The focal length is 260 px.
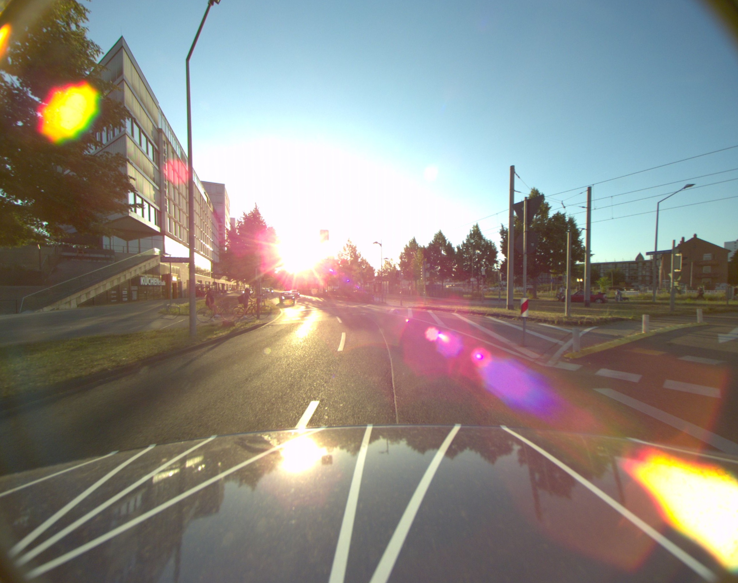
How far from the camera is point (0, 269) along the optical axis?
2053 centimetres

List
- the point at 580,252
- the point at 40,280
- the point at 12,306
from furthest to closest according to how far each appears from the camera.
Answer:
the point at 580,252 > the point at 40,280 > the point at 12,306

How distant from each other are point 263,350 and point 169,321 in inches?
415

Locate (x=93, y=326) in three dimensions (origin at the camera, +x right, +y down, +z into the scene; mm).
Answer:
(-13528, 1694, 12823)

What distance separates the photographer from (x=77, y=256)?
29.1m

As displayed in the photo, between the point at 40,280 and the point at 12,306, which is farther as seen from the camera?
the point at 40,280

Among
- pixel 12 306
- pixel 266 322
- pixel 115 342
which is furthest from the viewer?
pixel 12 306

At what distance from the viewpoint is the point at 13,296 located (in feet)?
63.9

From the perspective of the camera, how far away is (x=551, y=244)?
107 feet

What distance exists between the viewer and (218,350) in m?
7.78

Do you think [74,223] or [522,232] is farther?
[522,232]

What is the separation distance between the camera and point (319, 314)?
18.4 m

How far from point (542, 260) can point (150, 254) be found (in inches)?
2107

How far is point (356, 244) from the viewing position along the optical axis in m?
35.9

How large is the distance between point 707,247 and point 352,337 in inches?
3614

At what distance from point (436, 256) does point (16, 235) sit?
49426mm

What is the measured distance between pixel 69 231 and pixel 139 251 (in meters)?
37.8

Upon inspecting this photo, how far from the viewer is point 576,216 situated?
33.7m

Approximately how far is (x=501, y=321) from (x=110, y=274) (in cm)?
3630

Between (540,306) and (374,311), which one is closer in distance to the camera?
(374,311)

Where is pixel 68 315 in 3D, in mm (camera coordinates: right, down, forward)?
(-19764, 1576, 17206)

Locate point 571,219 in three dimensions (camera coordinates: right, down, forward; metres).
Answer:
(26.58, -9.43, 34.06)

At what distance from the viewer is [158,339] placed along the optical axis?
9624mm
